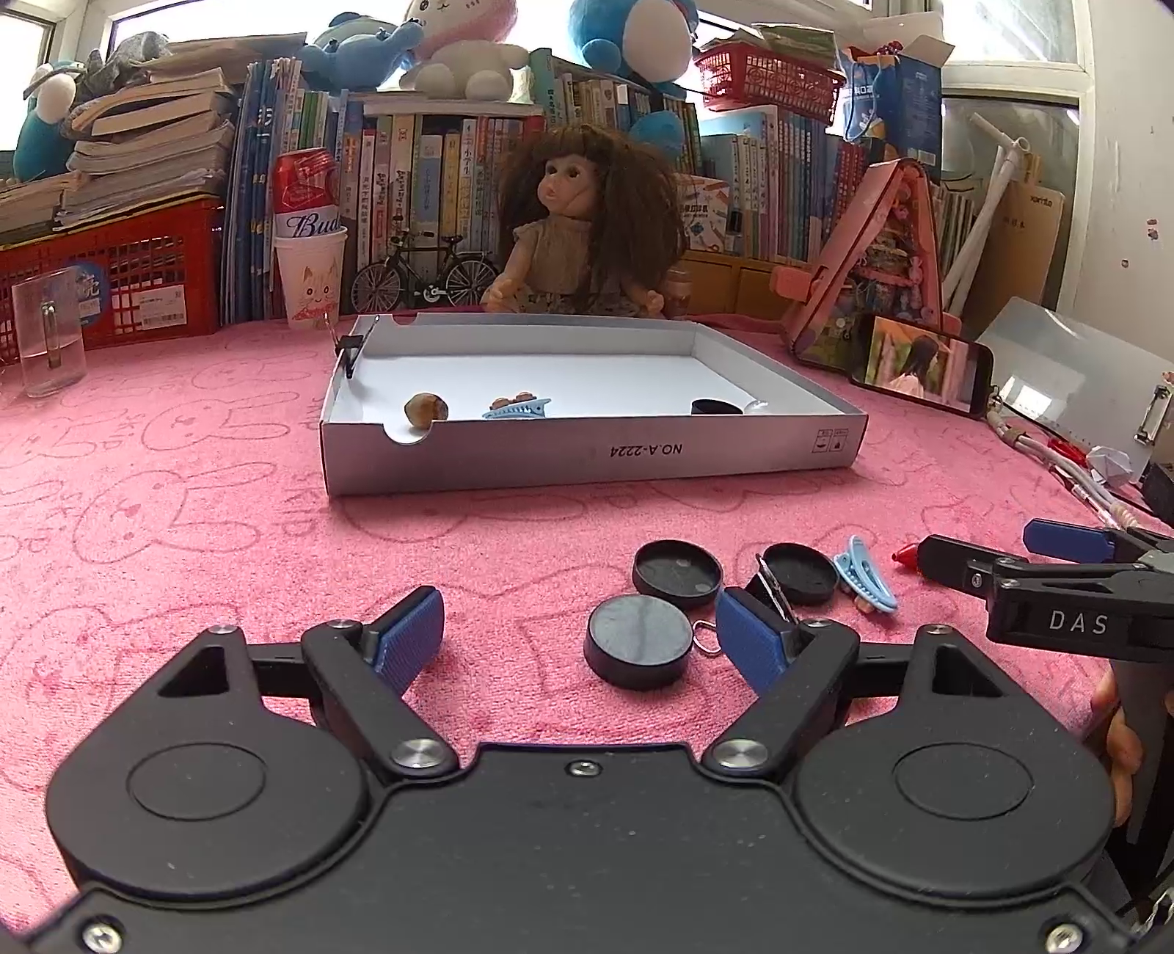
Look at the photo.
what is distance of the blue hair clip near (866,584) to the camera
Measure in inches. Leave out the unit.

7.5

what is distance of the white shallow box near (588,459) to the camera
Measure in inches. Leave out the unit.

9.8

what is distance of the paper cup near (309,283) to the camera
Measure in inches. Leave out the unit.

18.2

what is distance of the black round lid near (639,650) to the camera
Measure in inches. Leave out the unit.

5.9

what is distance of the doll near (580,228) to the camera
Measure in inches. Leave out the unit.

20.1

